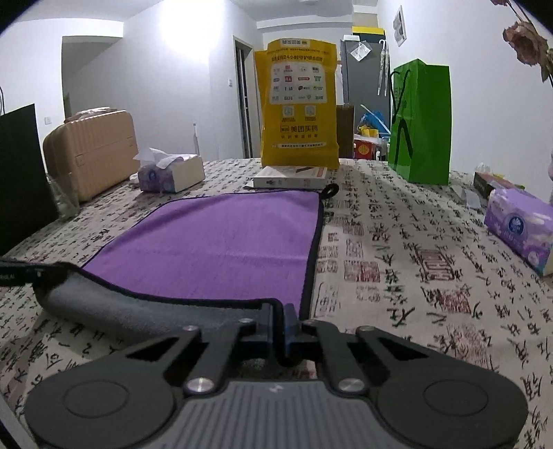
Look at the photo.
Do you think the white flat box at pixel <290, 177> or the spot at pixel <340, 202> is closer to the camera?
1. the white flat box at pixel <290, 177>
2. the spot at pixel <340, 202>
2.
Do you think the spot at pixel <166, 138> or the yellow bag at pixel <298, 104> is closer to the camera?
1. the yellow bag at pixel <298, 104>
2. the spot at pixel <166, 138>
1.
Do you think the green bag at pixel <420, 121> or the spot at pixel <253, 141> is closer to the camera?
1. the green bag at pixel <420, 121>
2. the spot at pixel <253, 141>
1.
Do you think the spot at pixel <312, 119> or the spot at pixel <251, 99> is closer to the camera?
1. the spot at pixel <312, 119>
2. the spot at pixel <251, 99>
1.
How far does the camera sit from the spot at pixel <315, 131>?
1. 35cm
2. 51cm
2.
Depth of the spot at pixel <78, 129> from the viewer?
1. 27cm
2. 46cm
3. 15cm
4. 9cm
2.
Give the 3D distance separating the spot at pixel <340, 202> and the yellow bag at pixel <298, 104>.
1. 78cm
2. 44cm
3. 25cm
3.
